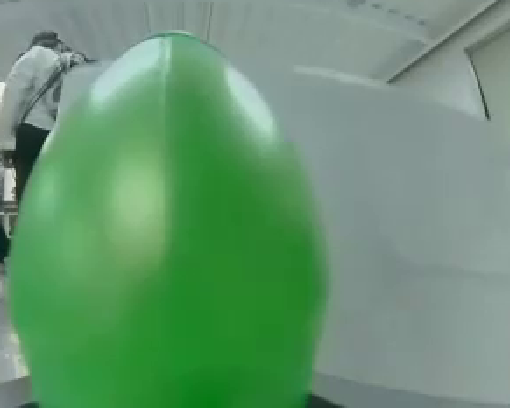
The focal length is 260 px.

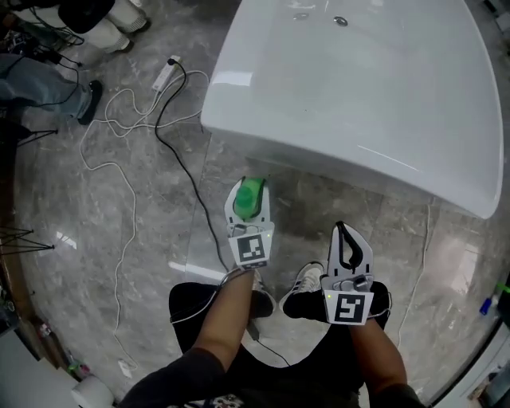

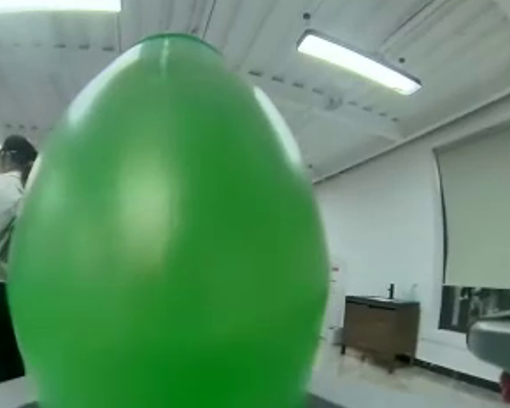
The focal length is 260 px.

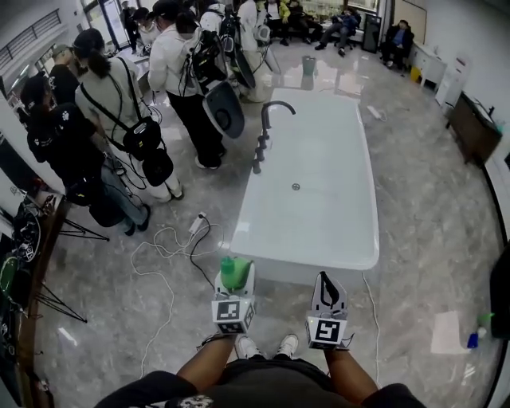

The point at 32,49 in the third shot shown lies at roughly 71 inches from the camera.
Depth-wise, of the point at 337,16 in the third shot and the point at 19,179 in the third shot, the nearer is the point at 19,179 in the third shot.
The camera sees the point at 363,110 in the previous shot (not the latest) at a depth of 125 inches.
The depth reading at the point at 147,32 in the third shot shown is 78 inches.
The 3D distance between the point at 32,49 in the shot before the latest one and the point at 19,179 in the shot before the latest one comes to 78 inches.
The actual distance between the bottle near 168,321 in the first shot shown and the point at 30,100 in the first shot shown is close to 52 inches.
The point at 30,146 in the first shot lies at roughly 32 inches from the camera.
